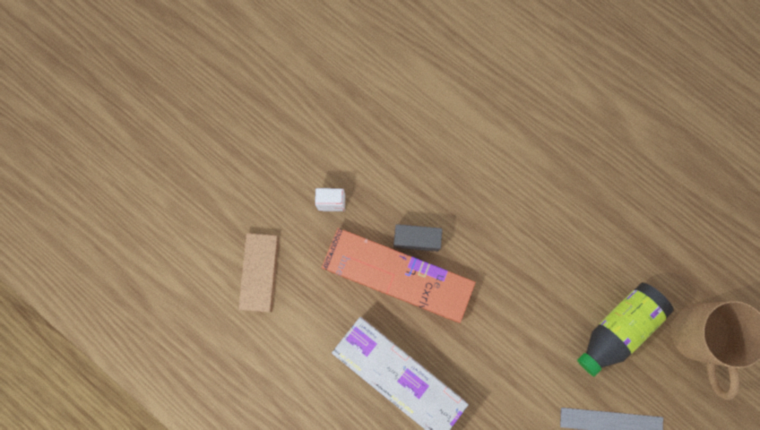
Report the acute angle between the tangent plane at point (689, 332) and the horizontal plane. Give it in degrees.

89

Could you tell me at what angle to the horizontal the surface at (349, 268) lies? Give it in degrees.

0

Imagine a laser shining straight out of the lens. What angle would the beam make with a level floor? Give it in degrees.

82

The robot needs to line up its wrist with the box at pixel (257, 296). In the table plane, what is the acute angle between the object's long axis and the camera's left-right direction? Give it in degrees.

86

